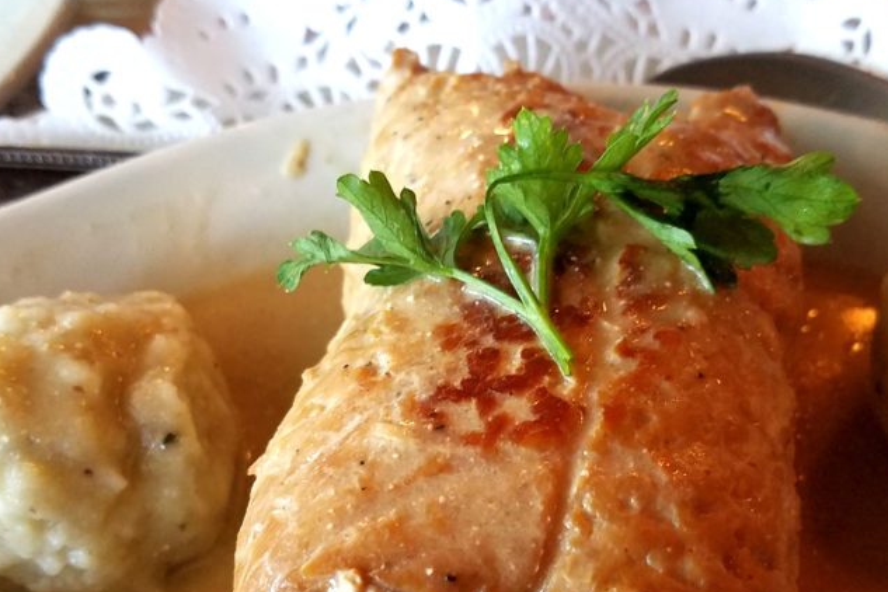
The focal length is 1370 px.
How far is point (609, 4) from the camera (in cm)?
28.6
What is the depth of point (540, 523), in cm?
16.7
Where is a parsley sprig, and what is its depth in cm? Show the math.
Location: (566, 199)
Edge pixels: (295, 243), (855, 191)
Size in the image = √((855 − 295)² + (243 − 191)²) = 562 px
Actual size ≈ 7.8 cm
Distance = focal length × actual size ÷ size in the image = 1370 × 7.8 ÷ 562 = 19.0 cm
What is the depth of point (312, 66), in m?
0.285
